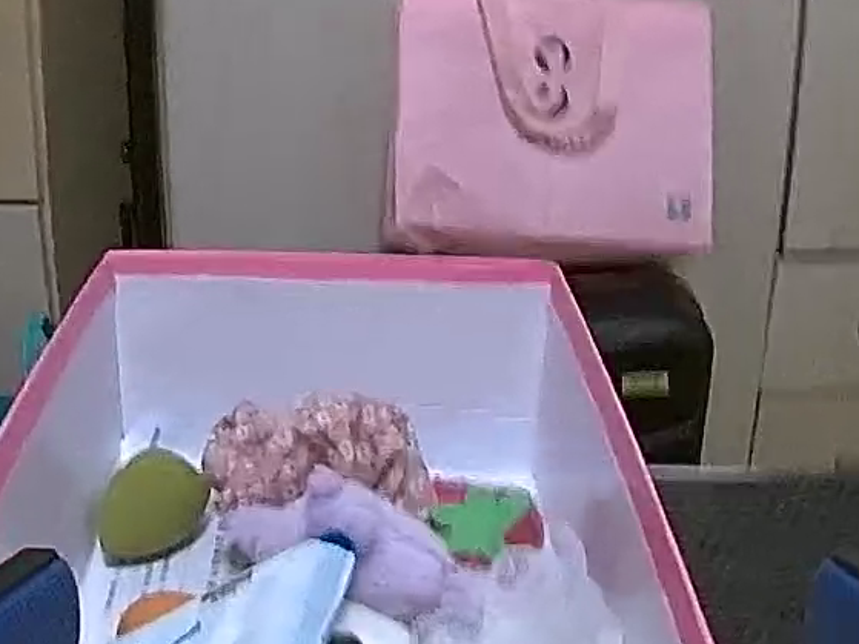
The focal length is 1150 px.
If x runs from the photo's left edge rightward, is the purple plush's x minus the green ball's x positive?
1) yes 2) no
1) yes
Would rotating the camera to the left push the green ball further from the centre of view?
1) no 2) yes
1) no
